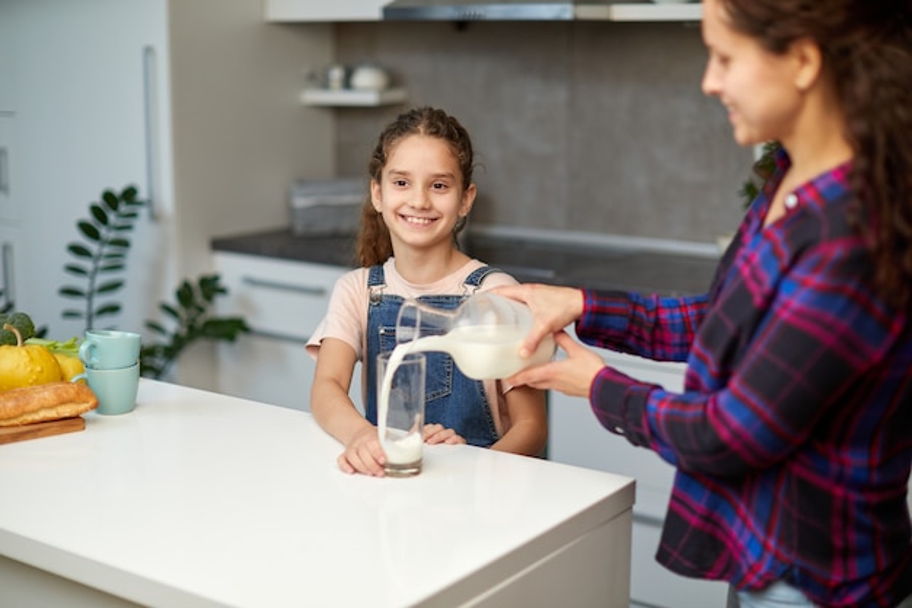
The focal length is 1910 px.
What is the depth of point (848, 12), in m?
1.934
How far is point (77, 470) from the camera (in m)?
2.331
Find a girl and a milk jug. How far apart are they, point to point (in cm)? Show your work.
Girl: at (415, 271), depth ≈ 276.2 cm
Milk jug: at (474, 334), depth ≈ 224.7 cm
Gap across the image ≈ 11.4 cm
Depth gap = 276.2 − 224.7 = 51.5 cm
Distance = √(gap across the image² + depth gap²) = √(11.4² + 51.5²) = 52.7 cm
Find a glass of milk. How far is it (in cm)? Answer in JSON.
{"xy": [401, 410], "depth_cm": 229.7}
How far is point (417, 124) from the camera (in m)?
2.736
